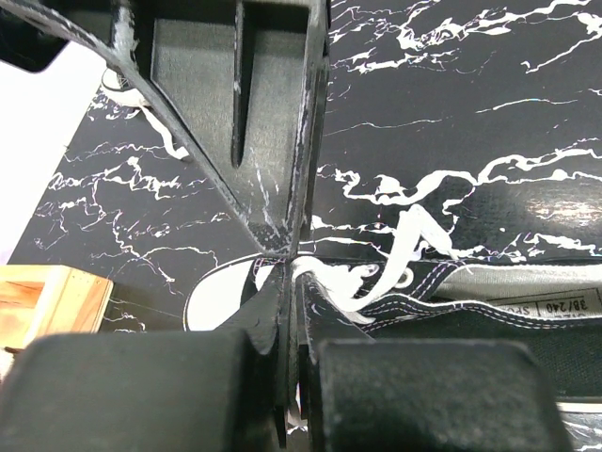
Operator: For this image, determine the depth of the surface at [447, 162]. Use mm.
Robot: In camera coordinates, the surface at [447, 162] has a depth of 238 mm.
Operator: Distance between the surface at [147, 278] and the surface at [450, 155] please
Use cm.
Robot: The surface at [147, 278] and the surface at [450, 155] sit about 27 cm from each other.
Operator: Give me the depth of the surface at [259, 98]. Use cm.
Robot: The z-distance from the camera to the surface at [259, 98] is 12 cm.
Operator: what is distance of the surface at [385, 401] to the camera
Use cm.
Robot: Looking through the camera, the surface at [385, 401] is about 3 cm away.
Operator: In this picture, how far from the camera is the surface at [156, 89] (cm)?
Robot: From the lens, the surface at [156, 89] is about 12 cm away.
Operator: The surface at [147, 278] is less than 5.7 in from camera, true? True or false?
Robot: false
